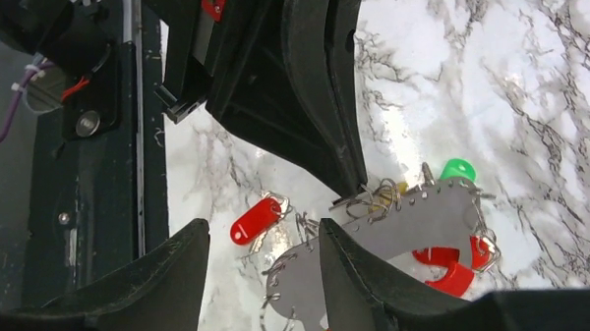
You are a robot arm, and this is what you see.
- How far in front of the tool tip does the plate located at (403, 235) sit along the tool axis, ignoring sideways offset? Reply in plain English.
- 4.0 cm ahead.
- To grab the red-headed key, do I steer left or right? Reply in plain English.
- The answer is left.
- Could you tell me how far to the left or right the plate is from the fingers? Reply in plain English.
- My estimate is 8.1 cm to the right.
